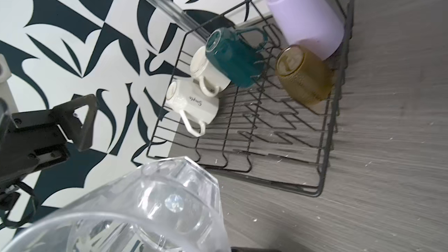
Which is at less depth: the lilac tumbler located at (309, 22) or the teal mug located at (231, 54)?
lilac tumbler
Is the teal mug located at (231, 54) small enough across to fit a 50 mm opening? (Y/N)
N.
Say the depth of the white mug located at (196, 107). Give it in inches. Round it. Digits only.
21
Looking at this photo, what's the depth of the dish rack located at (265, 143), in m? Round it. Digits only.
0.46
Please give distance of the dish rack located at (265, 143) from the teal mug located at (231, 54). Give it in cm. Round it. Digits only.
18
